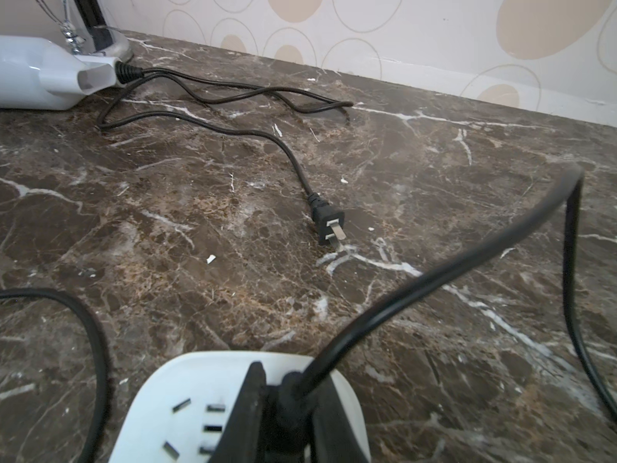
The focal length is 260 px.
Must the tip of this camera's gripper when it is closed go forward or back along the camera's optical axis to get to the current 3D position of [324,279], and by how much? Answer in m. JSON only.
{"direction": "forward", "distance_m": 0.085}

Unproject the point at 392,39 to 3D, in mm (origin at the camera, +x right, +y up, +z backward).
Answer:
(125, 270, -401)

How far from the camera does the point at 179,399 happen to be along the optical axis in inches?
4.00

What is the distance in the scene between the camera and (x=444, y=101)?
0.369m

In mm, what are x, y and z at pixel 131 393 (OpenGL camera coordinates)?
(-92, -78, -126)

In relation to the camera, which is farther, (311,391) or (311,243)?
(311,243)

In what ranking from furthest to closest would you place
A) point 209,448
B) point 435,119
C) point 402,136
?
point 435,119 → point 402,136 → point 209,448

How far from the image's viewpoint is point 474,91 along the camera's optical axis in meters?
0.411

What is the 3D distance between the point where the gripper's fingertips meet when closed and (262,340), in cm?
5.9

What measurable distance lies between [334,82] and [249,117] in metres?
0.153

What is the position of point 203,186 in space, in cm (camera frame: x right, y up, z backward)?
(-9.5, 3.8, -22.5)

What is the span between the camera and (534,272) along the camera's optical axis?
20.2cm

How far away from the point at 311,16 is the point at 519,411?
0.496 meters

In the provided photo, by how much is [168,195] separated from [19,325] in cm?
12.1

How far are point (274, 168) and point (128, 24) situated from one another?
0.541 m

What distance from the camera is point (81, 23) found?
0.495 meters

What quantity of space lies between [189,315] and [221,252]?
4.7 centimetres

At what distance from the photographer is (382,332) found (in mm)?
161

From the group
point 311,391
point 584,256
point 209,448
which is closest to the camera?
point 311,391

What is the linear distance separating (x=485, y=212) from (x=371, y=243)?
112 millimetres

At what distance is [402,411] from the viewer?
13.7 centimetres

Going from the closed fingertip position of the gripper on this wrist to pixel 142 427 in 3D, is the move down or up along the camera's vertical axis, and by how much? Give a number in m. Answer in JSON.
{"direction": "down", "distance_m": 0.020}

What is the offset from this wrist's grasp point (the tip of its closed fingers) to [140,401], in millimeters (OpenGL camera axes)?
(-60, -14, -4)

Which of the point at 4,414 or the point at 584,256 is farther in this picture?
the point at 584,256

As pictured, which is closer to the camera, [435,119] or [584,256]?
[584,256]

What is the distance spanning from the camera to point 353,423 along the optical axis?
118 millimetres

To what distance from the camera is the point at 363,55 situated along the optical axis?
425 mm
